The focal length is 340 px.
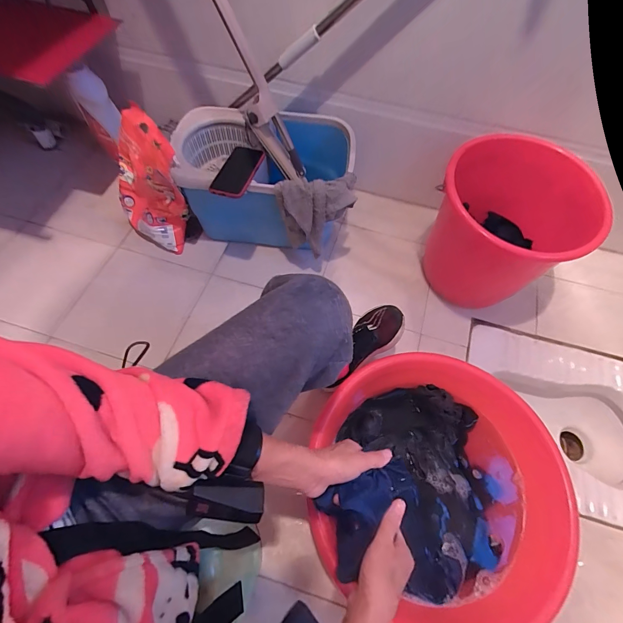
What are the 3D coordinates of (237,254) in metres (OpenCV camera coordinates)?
(-0.229, -0.175, 1.050)

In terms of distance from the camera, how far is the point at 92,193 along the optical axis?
3.636ft

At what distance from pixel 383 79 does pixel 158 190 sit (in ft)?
2.162

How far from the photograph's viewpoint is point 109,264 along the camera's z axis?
1.041m

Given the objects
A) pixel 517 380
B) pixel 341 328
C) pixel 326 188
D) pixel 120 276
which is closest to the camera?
pixel 341 328

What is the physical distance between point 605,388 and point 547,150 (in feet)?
2.053

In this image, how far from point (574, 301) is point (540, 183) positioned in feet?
1.249

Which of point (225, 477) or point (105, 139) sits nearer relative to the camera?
point (225, 477)

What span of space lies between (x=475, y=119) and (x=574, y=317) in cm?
61.6

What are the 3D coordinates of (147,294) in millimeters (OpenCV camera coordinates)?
(-490, -52, 1017)

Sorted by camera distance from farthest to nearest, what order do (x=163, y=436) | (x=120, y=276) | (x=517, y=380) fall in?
(x=120, y=276), (x=517, y=380), (x=163, y=436)

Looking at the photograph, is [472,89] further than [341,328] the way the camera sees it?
Yes

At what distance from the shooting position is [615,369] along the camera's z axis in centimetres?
88.5

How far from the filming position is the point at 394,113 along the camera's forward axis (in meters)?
0.903

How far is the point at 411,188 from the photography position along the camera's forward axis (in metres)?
1.066

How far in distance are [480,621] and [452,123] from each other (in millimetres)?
1062

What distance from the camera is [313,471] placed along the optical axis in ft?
1.248

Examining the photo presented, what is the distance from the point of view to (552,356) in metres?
0.902

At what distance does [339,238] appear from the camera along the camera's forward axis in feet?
3.517

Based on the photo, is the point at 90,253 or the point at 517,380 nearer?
the point at 517,380

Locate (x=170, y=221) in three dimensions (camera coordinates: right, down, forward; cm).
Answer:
(-40.0, -25.4, 96.6)

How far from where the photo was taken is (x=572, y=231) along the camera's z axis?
0.847 m

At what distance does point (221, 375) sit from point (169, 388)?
0.053 meters
